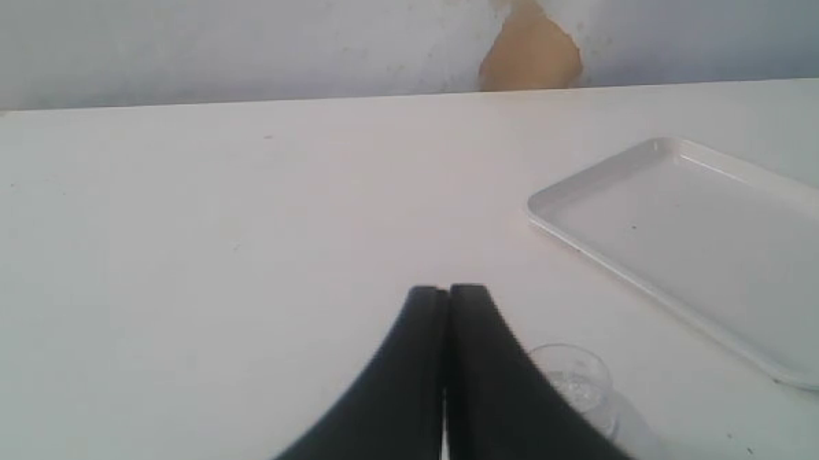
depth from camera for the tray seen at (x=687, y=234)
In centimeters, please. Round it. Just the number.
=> 47
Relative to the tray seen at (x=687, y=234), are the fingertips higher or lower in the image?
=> lower
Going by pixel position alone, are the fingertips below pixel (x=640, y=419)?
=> no
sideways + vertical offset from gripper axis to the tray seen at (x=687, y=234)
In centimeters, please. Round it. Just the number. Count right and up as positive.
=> (17, -15)
